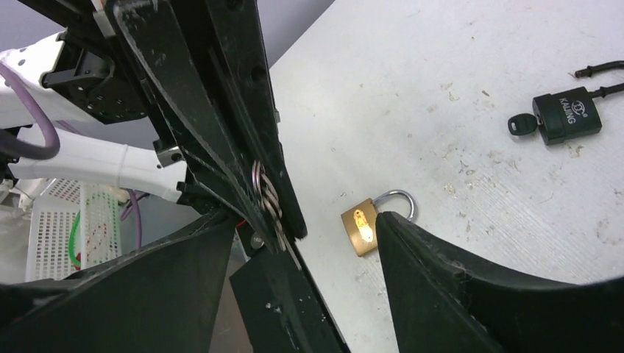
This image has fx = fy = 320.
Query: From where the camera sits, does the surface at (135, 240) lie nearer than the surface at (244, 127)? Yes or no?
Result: No
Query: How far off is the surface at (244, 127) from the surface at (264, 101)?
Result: About 0.016 metres
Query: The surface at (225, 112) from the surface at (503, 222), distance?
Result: About 0.343 metres
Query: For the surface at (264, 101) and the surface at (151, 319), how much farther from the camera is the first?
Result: About 0.076 metres
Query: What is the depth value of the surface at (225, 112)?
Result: About 0.151 metres
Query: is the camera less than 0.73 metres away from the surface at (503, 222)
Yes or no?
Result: Yes
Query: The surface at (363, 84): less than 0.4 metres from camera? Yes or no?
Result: No
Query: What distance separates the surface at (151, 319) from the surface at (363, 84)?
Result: About 0.520 metres
